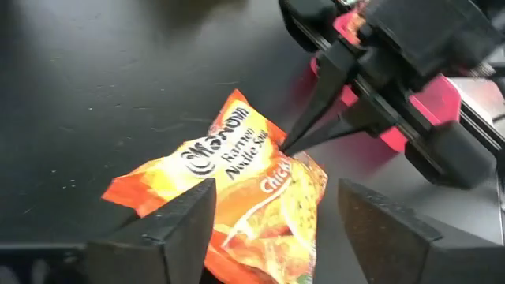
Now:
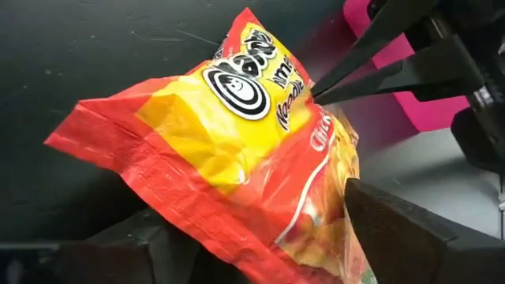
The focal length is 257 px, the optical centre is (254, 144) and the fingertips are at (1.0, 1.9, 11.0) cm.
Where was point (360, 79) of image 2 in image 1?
[314, 131]
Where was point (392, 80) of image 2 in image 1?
[335, 129]
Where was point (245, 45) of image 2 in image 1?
[223, 124]
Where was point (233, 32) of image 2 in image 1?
[222, 112]
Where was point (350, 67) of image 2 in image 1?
[305, 124]
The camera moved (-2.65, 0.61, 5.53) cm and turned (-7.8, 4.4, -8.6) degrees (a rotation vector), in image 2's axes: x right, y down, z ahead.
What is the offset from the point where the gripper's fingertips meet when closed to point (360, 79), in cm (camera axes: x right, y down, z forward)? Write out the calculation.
Same point in image 1: (314, 131)
Lens distortion: small
Corrected for the turn = (314, 131) rotated by (7.8, -4.4, 8.6) degrees = (298, 104)
Parallax in x = 298 - 360 = -62 px
Pixels from centre = 298 - 254 = 44 px
Depth = (focal length * move right - pixels from centre * move ahead) / parallax = (257 * (-2.65) - 44 * 5.53) / (-62) = (-681.05 - 243.32) / (-62) = -924.37 / (-62) = 14.9 cm
Right of the camera = (x - centre x) * depth / focal length = (360 - 254) * 14.9 / 257 = 6.1 cm
Down from the camera = (y - centre y) * depth / focal length = (79 - 144) * 14.9 / 257 = -3.8 cm
From the fingertips = (right, down, depth) - fingertips = (6.1, -3.8, 14.9) - (1.0, 1.9, 11.0) = (5.1, -5.7, 3.9) cm
Is that point where the fingertips would close? no
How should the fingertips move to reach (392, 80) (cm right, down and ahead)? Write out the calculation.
Same point in image 1: (335, 129)
Lens distortion: small
Corrected for the turn = (335, 129) rotated by (7.8, -4.4, 8.6) degrees = (319, 105)
Parallax in x = 319 - 392 = -73 px
Pixels from centre = 319 - 254 = 65 px
Depth = (focal length * move right - pixels from centre * move ahead) / parallax = (257 * (-2.65) - 65 * 5.53) / (-73) = (-681.05 - 359.45) / (-73) = -1040.5 / (-73) = 14.3 cm
Right of the camera = (x - centre x) * depth / focal length = (392 - 254) * 14.3 / 257 = 7.7 cm
Down from the camera = (y - centre y) * depth / focal length = (80 - 144) * 14.3 / 257 = -3.6 cm
From the fingertips = (right, down, depth) - fingertips = (7.7, -3.6, 14.3) - (1.0, 1.9, 11.0) = (6.7, -5.5, 3.3) cm
Is that point where the fingertips would close? no
